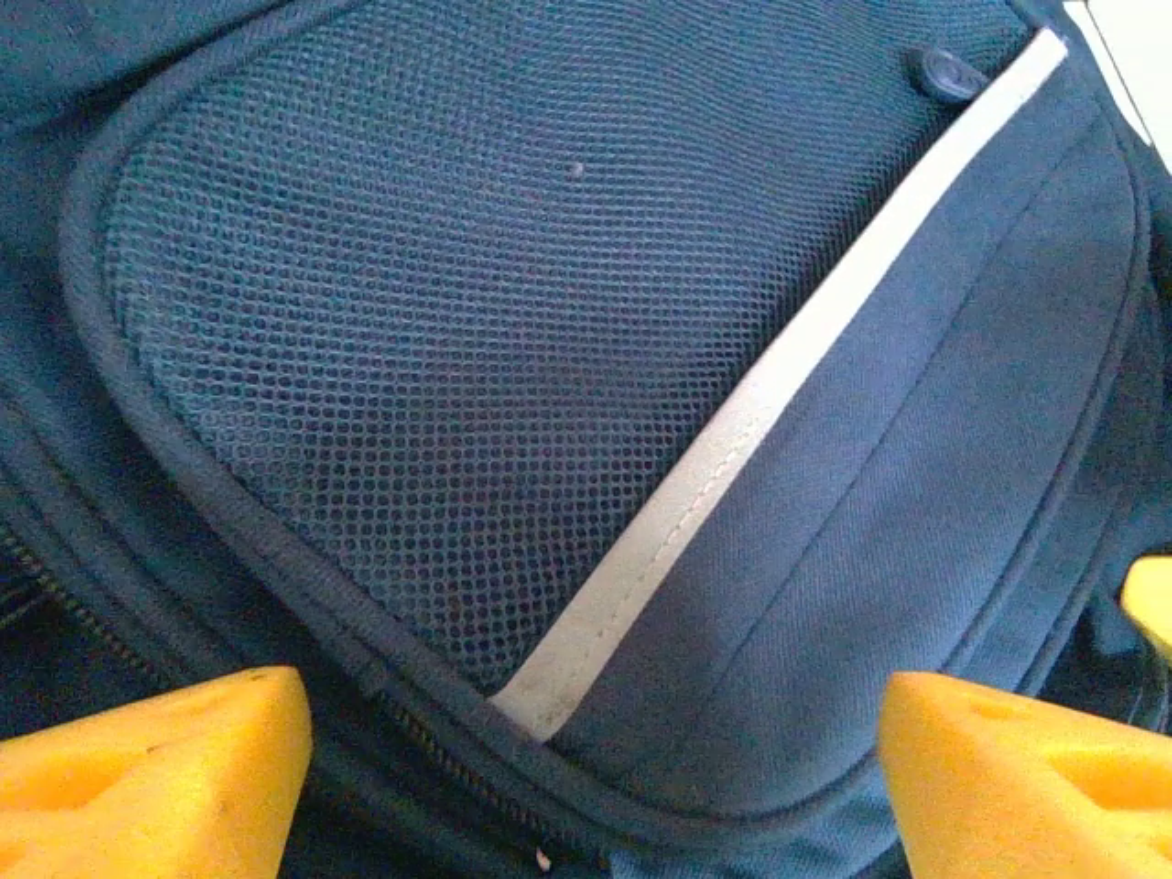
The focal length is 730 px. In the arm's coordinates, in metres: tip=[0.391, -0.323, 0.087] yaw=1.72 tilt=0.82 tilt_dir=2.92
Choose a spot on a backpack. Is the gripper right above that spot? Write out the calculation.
Backpack: pixel (599, 383)
Spot straight below the gripper: (576, 704)
Gap right in the image ~ 0.003 m
Gap up in the image ~ 0.047 m
Image right, in the arm's axes = (cos(yaw), sin(yaw)) = (cos(1.72), sin(1.72)) = (-0.149, 0.989)
Image up, in the arm's axes = (-sin(yaw), cos(yaw)) = (-0.989, -0.149)
Move = gap right * image right + gap up * image up = 0.003 * (-0.149, 0.989) + 0.047 * (-0.989, -0.149) = (-0.047, -0.004) m
Target = tip + move = (0.391, -0.323) + (-0.047, -0.004) = (0.344, -0.327) m
Length of the move = sqrt((-0.047)**2 + (-0.004)**2) = 0.047 m
Lined up (within 0.02 m)? 0.047 >= 0.02, so no
